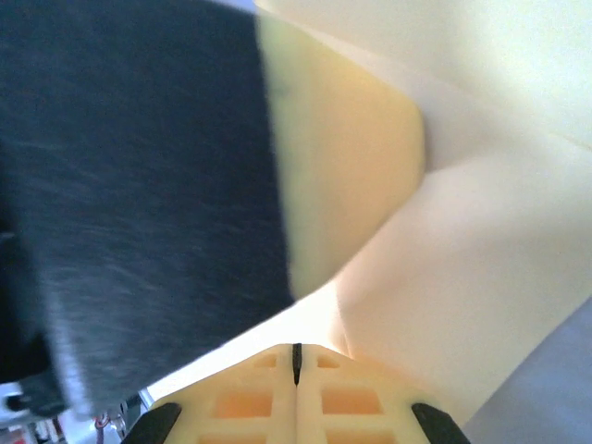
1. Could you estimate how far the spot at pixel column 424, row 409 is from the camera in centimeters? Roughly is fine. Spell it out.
six centimetres
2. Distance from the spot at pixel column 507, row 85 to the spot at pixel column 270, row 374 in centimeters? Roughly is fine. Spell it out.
seven centimetres
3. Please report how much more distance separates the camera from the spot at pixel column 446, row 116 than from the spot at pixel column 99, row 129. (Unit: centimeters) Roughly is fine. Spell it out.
three centimetres
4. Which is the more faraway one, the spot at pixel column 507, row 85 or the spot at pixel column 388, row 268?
the spot at pixel column 388, row 268
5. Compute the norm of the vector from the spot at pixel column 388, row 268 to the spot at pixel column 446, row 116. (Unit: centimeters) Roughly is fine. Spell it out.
four centimetres
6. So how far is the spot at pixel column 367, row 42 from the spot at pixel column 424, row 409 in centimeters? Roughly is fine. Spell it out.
seven centimetres
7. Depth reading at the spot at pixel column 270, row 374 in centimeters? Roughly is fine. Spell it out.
seven centimetres
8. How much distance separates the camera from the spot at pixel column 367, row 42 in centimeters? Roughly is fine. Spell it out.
eight centimetres
